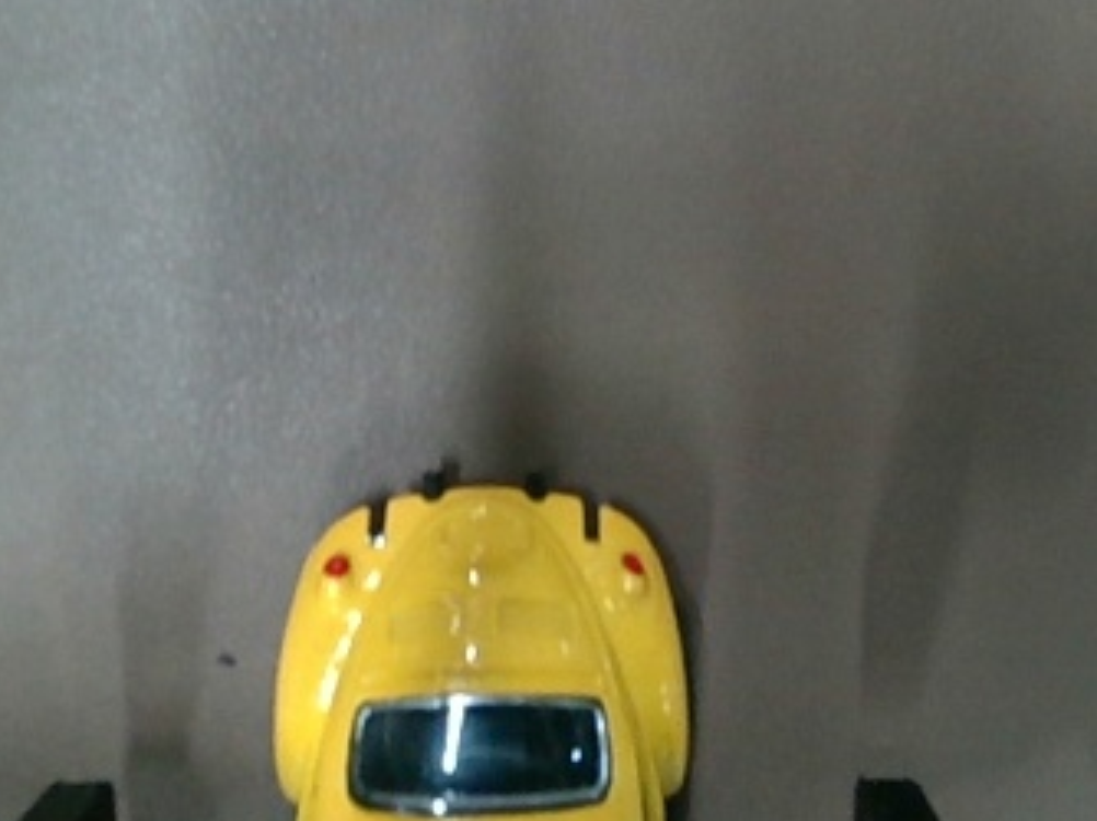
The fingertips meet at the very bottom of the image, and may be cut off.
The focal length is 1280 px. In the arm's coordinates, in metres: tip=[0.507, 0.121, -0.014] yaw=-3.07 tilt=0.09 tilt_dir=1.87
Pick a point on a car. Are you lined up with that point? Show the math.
Car: at (477, 793)
Where the gripper would land: (488, 807)
Error right in the picture ≈ 0.002 m
Error up in the picture ≈ 0.024 m
Picture right, in the arm's axes = (cos(yaw), sin(yaw)) = (cos(-3.07), sin(-3.07)) = (-0.997, -0.072)
Picture up, in the arm's axes = (-sin(yaw), cos(yaw)) = (0.072, -0.997)
Move = error right · picture right + error up · picture up = 0.002 · (-0.997, -0.072) + 0.024 · (0.072, -0.997) = (0.000, -0.024) m
New position = tip + move = (0.507, 0.121) + (0.000, -0.024) = (0.507, 0.097) m
Distance to move = √(0.000² + (-0.024)²) = 0.024 m
Lined up (within 0.02 m)? 0.024 ≥ 0.02, so no
